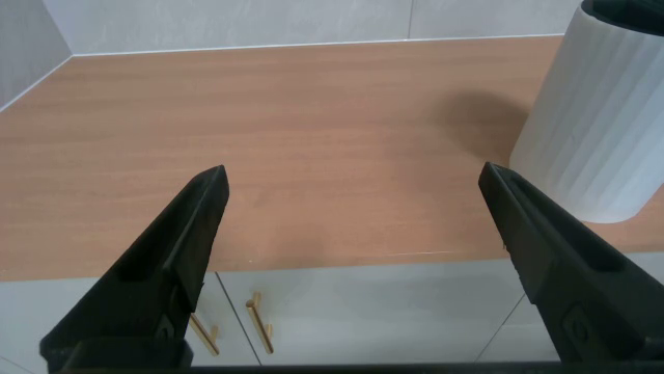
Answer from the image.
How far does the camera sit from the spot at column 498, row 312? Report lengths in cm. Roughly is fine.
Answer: Approximately 51 centimetres
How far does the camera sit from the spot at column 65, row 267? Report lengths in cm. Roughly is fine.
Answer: Approximately 36 centimetres
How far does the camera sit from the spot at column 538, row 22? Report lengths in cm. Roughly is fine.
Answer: Approximately 79 centimetres
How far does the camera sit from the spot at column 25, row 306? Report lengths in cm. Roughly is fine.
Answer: Approximately 39 centimetres
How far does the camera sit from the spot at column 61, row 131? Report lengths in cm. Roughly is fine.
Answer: Approximately 56 centimetres
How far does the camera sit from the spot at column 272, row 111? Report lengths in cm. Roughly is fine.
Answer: Approximately 58 centimetres
